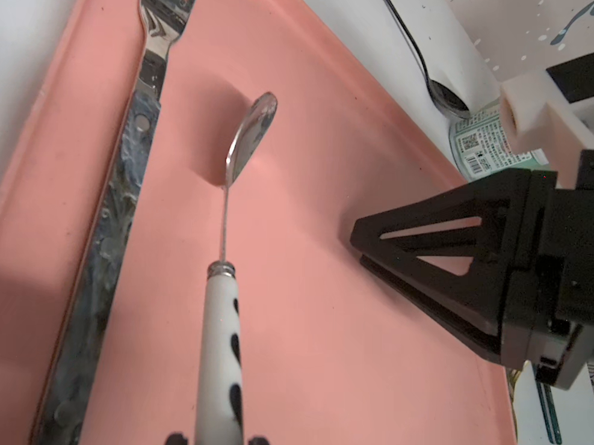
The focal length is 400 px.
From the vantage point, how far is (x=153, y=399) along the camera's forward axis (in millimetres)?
128

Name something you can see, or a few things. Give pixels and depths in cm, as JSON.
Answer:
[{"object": "spoon", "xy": [252, 135], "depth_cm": 17.6}, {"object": "tray", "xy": [339, 372], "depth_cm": 21.0}, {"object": "fork", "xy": [114, 222], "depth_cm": 12.2}]

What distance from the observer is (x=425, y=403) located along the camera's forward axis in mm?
271

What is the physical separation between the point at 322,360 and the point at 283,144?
105 millimetres

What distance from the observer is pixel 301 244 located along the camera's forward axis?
211mm

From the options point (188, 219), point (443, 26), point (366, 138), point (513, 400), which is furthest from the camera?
point (443, 26)

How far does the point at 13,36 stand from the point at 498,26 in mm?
742

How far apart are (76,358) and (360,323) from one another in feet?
0.532

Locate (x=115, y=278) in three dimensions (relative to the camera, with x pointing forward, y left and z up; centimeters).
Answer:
(11.9, 5.7, -1.7)

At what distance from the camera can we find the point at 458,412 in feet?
0.998

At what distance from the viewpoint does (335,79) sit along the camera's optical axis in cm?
29.0

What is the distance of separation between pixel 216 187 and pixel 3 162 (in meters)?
0.084

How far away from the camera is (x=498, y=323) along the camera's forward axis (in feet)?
0.579

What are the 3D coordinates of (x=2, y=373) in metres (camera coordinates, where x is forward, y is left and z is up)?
(0.095, 0.078, -0.038)

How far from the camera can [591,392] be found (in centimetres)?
65.6

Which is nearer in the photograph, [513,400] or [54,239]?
[54,239]

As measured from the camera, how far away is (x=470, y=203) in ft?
0.670

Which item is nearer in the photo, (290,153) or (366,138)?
(290,153)
